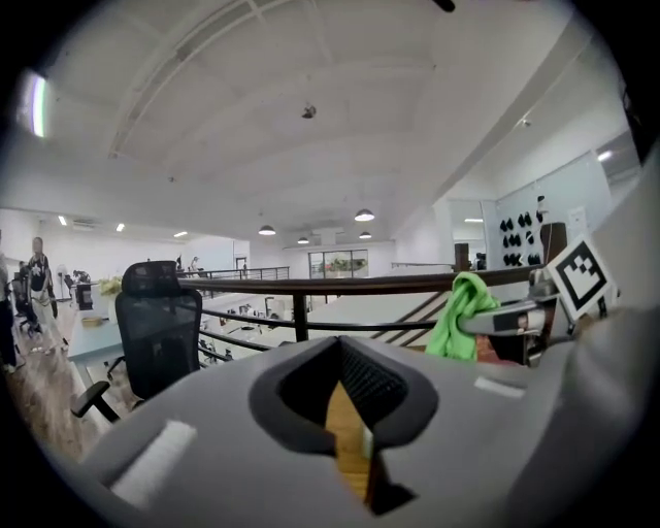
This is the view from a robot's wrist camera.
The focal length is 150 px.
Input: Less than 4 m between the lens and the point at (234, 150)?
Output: Yes
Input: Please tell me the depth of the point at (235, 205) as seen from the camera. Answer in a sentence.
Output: Measured from the camera, the point at (235, 205) is 3.94 m away.
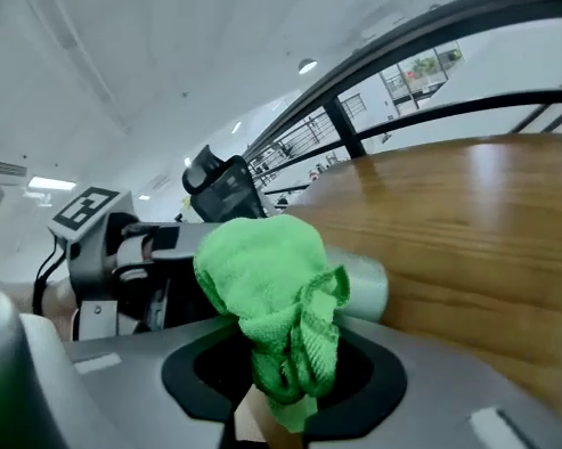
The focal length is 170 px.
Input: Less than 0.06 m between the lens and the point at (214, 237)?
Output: No
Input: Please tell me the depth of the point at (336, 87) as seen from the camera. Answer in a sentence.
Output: Measured from the camera, the point at (336, 87) is 0.44 m away.
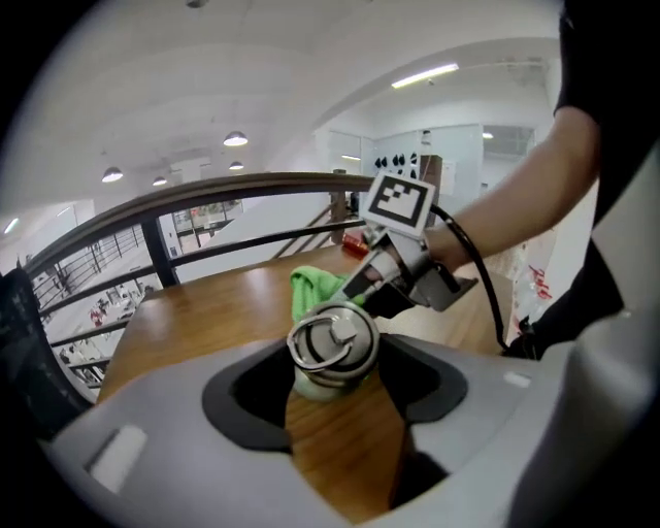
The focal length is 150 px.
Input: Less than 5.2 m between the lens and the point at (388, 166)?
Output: Yes
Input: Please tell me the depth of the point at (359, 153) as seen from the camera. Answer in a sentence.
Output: Measured from the camera, the point at (359, 153) is 3.23 m away.
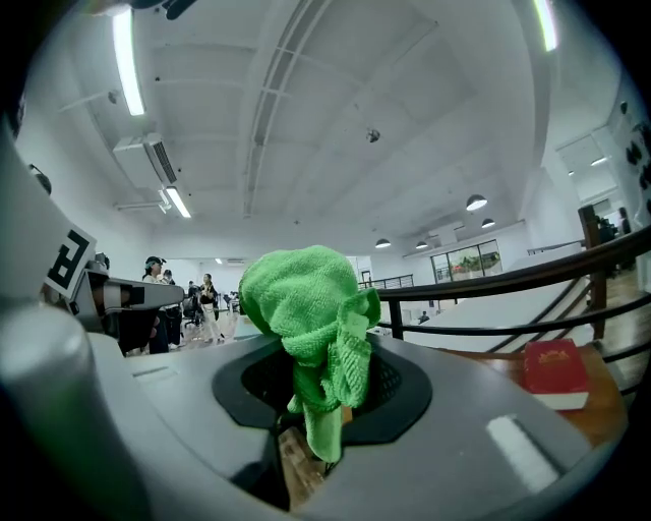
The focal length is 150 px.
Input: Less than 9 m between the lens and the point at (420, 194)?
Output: Yes
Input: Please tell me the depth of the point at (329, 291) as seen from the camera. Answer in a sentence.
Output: Measured from the camera, the point at (329, 291) is 0.08 m away.
